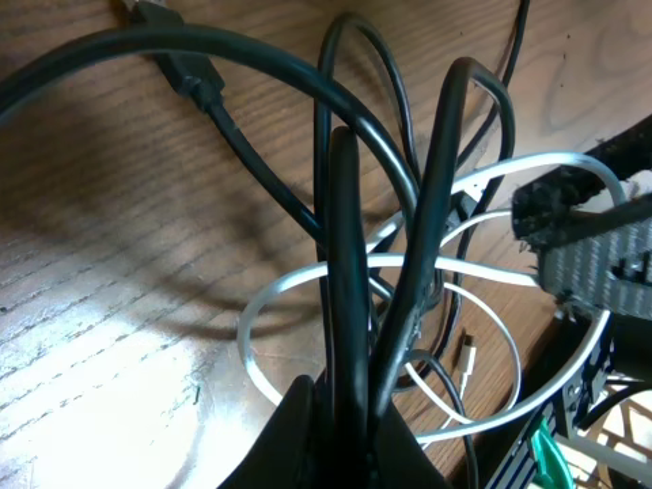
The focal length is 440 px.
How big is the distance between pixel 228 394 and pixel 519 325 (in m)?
0.237

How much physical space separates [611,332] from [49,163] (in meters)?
0.405

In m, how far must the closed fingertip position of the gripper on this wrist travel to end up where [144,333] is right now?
0.078

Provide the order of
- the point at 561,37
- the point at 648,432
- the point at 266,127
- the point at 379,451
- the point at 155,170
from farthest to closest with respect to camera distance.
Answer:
the point at 648,432, the point at 561,37, the point at 266,127, the point at 155,170, the point at 379,451

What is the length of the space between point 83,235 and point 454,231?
0.540 feet

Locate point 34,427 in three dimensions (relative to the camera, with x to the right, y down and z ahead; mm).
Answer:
(-84, 53, 128)

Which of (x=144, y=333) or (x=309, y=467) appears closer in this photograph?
(x=309, y=467)

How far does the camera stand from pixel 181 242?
14.8 cm

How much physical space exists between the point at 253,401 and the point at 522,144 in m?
0.233

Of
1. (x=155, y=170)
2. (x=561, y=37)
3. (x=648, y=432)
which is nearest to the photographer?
(x=155, y=170)

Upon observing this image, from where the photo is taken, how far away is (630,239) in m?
0.092

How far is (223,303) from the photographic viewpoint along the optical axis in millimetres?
162

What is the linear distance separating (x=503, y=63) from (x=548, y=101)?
6.6 cm

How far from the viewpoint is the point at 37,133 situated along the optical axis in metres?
0.118

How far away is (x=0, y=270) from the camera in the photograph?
118 mm

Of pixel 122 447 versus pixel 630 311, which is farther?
pixel 122 447

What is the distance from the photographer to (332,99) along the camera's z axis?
8.5 cm

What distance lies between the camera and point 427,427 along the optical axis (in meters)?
0.261

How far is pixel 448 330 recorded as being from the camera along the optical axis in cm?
25.0

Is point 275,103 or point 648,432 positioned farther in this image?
point 648,432

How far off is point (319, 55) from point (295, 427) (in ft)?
0.460

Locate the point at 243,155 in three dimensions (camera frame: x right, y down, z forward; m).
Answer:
(-0.028, -0.030, 0.150)

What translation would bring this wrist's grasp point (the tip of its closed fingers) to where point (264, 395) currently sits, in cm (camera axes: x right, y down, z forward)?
(-2.6, 2.8, 8.4)

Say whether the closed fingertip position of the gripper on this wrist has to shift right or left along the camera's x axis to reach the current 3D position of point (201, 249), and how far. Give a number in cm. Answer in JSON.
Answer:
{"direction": "left", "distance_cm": 4.4}

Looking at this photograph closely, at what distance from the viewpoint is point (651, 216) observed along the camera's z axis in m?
0.088

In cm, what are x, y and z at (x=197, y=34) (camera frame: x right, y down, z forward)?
(-2.6, -4.3, 9.0)

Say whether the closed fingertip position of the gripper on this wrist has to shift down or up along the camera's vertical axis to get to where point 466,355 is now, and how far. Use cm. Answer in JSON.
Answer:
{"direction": "down", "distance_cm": 3.5}
